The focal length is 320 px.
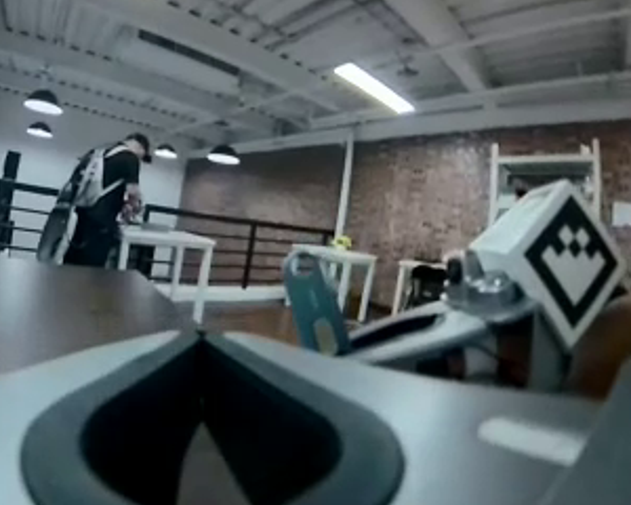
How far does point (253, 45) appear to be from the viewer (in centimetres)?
295.7

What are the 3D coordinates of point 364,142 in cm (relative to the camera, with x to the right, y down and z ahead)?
(77.6, -156.9, 463.6)

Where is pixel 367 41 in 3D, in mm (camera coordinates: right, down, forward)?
(663, -2089, 2930)

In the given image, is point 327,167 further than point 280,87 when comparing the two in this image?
Yes

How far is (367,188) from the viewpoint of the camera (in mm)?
4605

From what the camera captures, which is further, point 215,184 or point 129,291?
point 215,184

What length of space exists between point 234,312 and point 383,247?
2202 mm

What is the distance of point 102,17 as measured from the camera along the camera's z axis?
7.251 ft

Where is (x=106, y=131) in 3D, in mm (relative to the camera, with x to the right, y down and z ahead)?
(-3342, -1939, 4126)

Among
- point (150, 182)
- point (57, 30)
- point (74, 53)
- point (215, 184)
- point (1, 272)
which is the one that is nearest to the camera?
point (1, 272)

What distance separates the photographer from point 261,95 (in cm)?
408.0

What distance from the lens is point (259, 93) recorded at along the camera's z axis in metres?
4.052

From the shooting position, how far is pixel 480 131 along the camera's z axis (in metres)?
3.709

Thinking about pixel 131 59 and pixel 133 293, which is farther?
pixel 131 59

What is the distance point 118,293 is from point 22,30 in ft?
13.837

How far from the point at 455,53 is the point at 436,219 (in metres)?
1.980

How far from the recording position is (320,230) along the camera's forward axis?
4.563m

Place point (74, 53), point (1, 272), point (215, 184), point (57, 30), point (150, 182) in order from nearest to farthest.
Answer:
1. point (1, 272)
2. point (57, 30)
3. point (74, 53)
4. point (150, 182)
5. point (215, 184)

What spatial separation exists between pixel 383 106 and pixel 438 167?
1.067 meters

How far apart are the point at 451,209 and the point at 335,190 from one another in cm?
163.4

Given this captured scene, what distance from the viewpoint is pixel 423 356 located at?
191 millimetres

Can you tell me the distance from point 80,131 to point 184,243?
3576mm

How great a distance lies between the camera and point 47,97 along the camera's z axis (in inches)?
95.17
